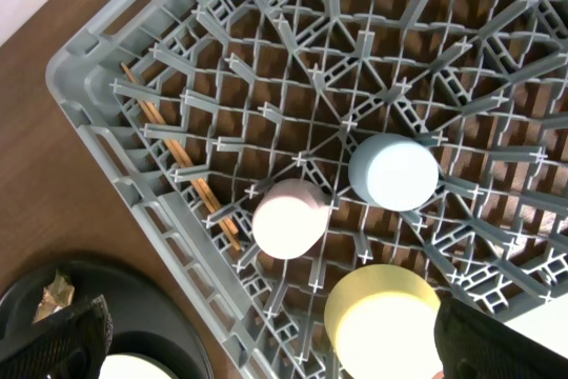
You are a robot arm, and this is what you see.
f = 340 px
the chopsticks forward separation from fingertips along the gripper's pointing direction (cm): 31
the yellow bowl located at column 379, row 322 distance from fingertips (cm): 25
lateral correction for the dishwasher rack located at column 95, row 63 (cm): 19 to the left
fingertip plane to the light-blue cup located at column 392, row 172 (cm): 19
the pink cup located at column 289, row 219 left-right relation to gripper: right
the chopsticks left/right of gripper: left
